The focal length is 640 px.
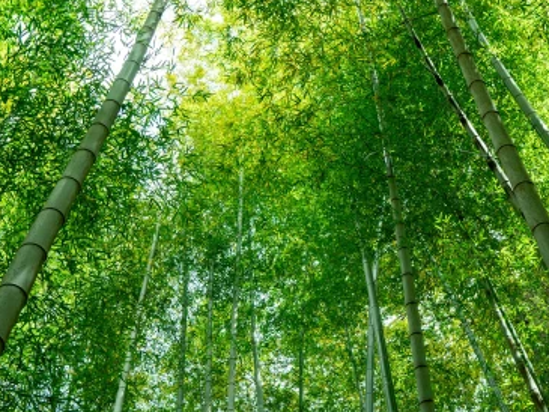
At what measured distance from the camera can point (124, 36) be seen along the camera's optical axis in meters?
4.33

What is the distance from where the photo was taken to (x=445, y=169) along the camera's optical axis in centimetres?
489

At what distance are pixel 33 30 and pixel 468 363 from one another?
6253 mm

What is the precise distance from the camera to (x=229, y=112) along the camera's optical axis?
7145 mm

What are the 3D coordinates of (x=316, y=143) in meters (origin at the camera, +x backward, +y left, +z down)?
(-5.62, -0.37, -0.56)

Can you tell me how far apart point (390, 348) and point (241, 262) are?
8.38 ft

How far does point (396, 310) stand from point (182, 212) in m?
2.77

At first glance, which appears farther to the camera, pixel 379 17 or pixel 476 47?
pixel 379 17

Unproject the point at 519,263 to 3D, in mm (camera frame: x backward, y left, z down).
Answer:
(-5087, -1959, 458)

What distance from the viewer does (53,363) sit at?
398 cm

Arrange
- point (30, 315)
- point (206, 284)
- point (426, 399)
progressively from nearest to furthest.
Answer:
point (426, 399) < point (30, 315) < point (206, 284)

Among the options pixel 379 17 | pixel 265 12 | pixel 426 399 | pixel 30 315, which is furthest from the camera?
pixel 379 17

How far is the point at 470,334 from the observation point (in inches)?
225

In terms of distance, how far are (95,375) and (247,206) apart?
277 cm

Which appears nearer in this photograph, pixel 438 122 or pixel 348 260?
pixel 438 122

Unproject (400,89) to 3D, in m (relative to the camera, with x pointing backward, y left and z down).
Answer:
(-5.41, -1.08, -1.00)

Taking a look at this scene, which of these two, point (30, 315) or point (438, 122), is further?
point (438, 122)

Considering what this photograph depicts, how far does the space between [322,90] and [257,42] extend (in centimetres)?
115

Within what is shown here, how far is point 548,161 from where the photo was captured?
521 centimetres

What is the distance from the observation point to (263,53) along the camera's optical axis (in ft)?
20.3

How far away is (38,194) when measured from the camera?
3610 mm

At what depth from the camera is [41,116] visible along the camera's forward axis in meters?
3.69

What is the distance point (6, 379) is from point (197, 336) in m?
4.86
